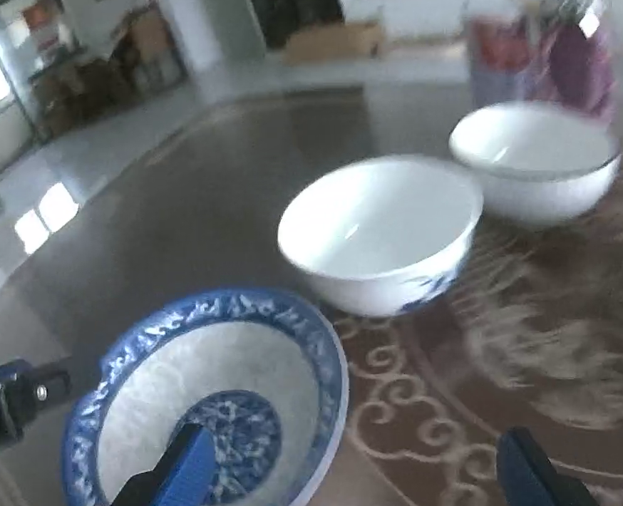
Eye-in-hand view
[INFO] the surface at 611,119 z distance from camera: 38 centimetres
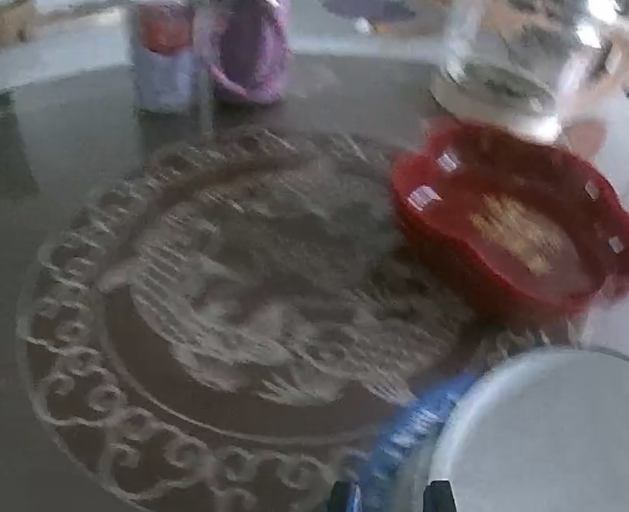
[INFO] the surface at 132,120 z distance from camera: 43 centimetres
